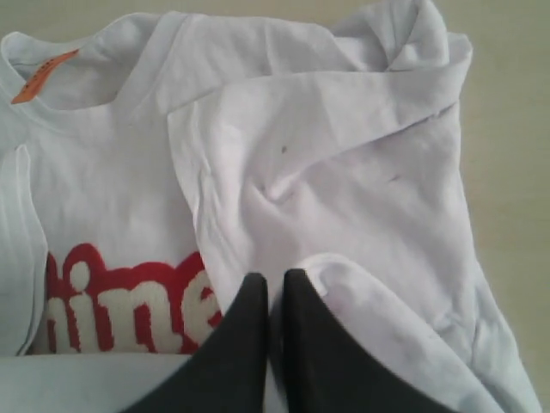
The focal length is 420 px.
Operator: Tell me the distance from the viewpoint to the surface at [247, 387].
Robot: 6.5 cm
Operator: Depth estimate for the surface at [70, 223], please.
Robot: 29.1 cm
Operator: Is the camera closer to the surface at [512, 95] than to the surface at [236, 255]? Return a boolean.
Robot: true
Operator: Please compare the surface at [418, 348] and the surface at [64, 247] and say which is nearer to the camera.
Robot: the surface at [418, 348]
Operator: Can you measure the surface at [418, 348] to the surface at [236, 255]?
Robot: 10.2 cm
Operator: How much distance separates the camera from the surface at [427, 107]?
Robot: 19.6 cm
